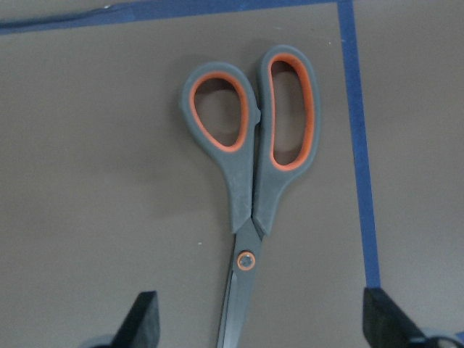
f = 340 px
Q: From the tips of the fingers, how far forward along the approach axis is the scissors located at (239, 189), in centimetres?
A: 3
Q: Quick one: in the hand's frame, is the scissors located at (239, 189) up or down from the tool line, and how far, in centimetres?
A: up: 5
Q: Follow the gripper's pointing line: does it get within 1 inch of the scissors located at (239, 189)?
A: no
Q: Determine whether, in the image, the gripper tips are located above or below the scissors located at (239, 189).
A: below
